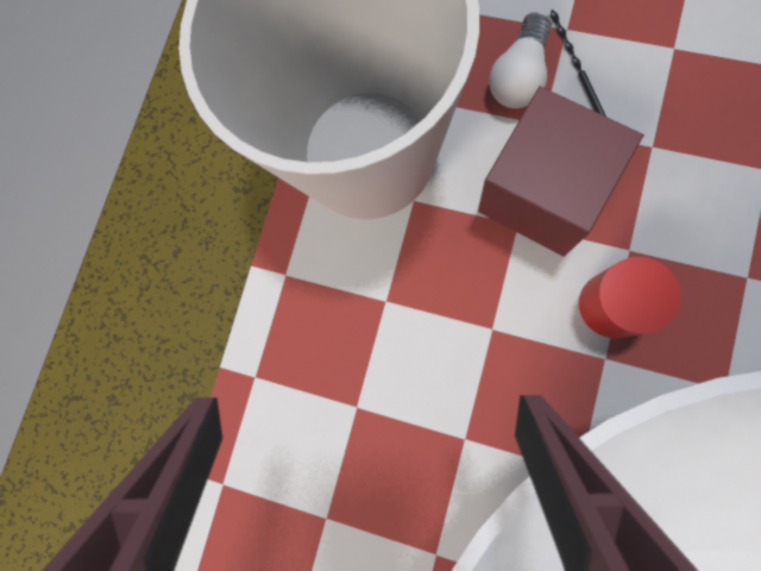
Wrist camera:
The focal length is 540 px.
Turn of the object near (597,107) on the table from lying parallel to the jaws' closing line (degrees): 71
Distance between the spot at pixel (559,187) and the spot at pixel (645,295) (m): 0.046
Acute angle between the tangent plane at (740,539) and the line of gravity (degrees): 49
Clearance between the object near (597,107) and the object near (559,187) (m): 0.016
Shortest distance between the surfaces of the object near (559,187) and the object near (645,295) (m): 0.013
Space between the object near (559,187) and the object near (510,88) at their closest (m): 0.007
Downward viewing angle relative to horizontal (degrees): 79
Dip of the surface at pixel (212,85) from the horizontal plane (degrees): 82
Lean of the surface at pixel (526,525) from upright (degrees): 33
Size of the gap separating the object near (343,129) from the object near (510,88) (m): 0.024
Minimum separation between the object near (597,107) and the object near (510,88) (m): 0.008
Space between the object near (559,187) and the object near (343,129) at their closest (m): 0.018
